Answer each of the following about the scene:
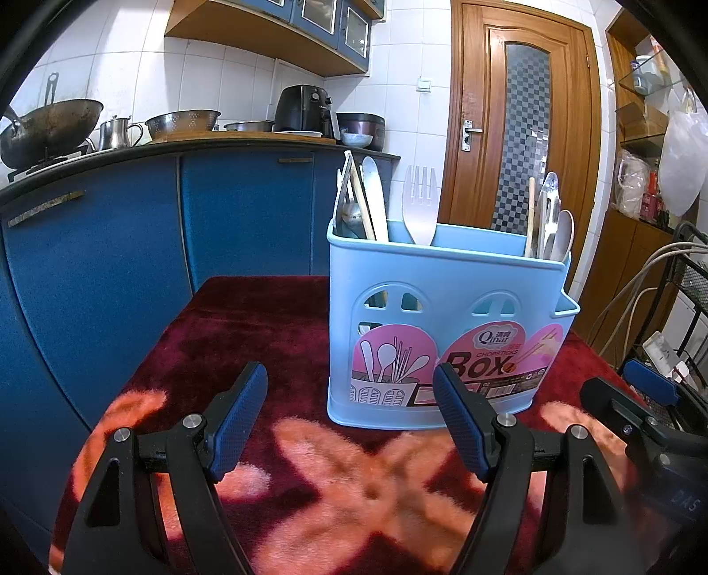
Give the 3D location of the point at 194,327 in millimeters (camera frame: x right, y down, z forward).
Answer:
(-191, 39, 287)

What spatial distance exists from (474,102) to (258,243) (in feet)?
4.41

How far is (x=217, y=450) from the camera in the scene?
0.06 m

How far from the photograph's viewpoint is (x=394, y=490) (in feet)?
0.46

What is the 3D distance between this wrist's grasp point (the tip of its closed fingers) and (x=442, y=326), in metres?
0.06

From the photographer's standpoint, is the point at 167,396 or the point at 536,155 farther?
the point at 536,155

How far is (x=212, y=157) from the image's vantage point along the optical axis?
47.6cm

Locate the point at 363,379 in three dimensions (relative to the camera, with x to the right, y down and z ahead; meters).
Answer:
(0.006, 0.055, 0.170)

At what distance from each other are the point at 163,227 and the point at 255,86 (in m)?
1.05

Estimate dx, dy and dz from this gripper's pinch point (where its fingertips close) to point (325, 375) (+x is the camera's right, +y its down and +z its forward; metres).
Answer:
(-0.026, 0.040, 0.113)

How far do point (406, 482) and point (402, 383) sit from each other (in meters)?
0.07

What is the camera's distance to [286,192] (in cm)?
74.0

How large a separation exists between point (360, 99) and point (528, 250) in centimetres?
165.4

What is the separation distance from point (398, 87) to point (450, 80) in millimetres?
317

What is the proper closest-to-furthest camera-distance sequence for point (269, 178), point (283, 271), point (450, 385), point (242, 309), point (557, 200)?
1. point (450, 385)
2. point (557, 200)
3. point (242, 309)
4. point (269, 178)
5. point (283, 271)

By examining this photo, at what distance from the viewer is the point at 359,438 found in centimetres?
18.2

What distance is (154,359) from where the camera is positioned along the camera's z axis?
22.4 cm

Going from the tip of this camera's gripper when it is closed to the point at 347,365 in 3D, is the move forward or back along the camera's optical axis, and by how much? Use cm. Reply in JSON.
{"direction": "forward", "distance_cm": 3.9}

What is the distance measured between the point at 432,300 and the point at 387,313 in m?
0.03

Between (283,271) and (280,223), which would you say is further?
(283,271)

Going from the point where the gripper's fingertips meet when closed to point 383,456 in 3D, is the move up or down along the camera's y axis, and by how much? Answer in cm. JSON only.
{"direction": "down", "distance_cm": 7.9}

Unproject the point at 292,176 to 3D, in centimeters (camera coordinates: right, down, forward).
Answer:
(-18.1, -35.0, 73.9)

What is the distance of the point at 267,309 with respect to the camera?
1.101 ft

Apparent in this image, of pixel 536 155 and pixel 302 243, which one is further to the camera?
pixel 536 155

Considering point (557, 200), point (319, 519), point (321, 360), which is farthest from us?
point (321, 360)

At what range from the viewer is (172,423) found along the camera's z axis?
162mm

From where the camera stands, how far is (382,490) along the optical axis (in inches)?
5.56
